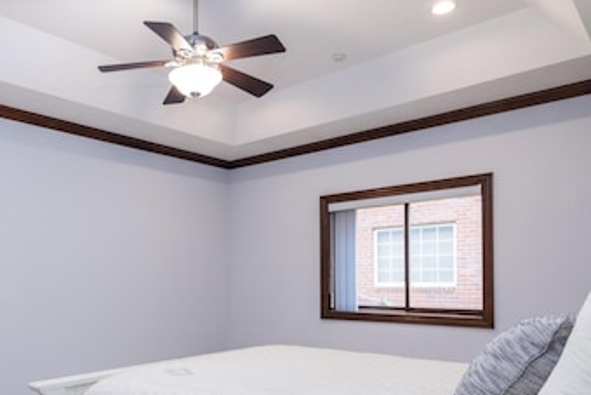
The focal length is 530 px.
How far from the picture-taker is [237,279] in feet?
18.2

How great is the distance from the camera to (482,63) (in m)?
3.92

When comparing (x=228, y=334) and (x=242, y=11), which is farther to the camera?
(x=228, y=334)

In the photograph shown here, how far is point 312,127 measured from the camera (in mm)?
4693

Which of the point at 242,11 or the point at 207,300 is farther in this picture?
the point at 207,300

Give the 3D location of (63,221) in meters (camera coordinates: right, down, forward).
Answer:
(-1.90, 0.19, 4.06)

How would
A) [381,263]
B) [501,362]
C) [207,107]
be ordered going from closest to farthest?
[501,362] < [207,107] < [381,263]

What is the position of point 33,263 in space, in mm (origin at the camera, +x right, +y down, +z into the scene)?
(-2035, 503, 3792)

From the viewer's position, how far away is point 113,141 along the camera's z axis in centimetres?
455

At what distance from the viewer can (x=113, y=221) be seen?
14.7 feet

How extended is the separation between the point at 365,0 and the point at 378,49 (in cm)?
74

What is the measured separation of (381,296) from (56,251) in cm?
386

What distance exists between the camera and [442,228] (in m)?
6.96

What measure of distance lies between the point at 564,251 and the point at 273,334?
2.55 metres

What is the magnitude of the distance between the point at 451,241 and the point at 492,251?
2.72 metres

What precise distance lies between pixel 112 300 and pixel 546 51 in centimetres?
360

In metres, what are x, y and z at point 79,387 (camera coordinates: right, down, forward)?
(-0.90, 0.79, 2.01)

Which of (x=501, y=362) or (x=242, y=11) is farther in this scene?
(x=242, y=11)

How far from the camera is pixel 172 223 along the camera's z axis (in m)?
5.05

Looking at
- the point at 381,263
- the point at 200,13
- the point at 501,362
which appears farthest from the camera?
the point at 381,263

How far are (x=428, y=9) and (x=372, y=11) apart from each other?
0.34 metres

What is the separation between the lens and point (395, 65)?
14.1ft

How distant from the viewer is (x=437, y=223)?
270 inches
